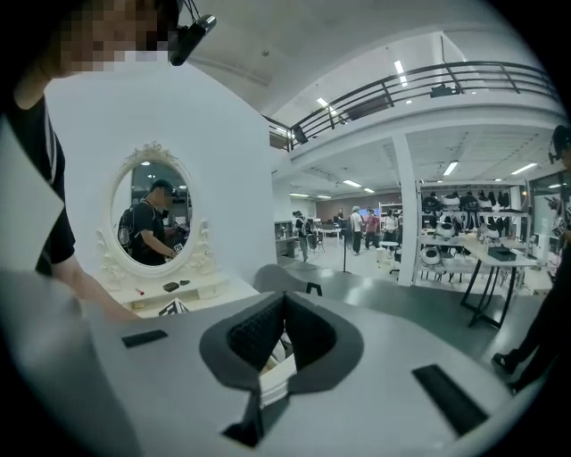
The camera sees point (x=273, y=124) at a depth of 3251 mm.
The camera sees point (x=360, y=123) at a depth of 1787 mm.
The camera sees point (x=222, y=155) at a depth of 783 mm.
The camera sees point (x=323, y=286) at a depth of 2145 mm.
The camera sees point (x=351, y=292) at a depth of 1841 mm.
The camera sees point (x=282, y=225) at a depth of 4562 mm.
